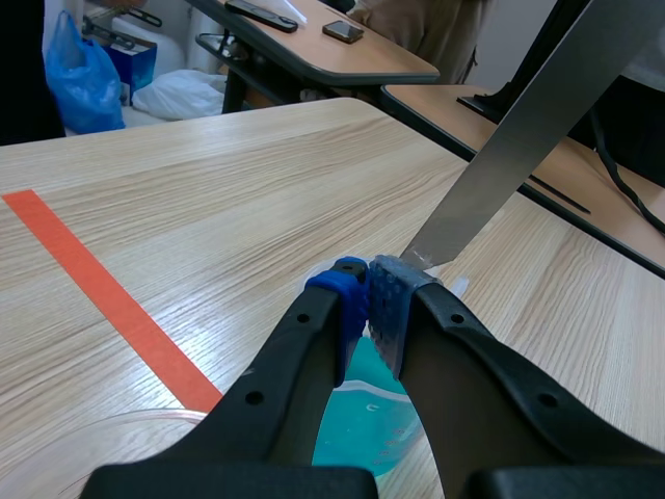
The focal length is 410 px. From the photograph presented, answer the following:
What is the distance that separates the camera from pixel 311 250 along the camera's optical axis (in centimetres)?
35.8

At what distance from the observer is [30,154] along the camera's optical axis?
13.34 inches

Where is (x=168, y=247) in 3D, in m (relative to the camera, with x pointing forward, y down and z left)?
(0.309, -0.008, 0.127)

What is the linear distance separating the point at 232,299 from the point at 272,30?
0.76 metres

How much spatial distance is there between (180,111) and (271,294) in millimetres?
1787

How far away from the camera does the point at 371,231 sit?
0.41m

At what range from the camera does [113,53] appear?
1710 millimetres

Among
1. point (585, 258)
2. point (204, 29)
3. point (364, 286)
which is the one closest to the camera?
point (364, 286)

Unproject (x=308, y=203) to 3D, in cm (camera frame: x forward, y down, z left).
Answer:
(41.2, -5.5, 2.8)

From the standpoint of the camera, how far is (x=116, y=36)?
5.797 ft

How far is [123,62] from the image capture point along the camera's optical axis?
1731mm

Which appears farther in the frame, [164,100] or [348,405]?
[164,100]

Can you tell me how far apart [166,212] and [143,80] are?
186.3cm

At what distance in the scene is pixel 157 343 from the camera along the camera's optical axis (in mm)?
246

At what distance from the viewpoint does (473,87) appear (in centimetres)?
103.4

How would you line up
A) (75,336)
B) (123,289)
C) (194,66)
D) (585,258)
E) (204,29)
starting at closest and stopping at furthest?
(75,336)
(123,289)
(585,258)
(204,29)
(194,66)

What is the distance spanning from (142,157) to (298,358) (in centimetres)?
37.5

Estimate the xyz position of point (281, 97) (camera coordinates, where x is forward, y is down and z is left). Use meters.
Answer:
(1.022, -0.404, 0.138)

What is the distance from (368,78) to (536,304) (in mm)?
608

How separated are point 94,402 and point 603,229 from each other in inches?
25.67

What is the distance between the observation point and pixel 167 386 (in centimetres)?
22.9

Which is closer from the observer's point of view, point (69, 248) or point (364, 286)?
point (364, 286)

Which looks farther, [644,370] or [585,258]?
[585,258]
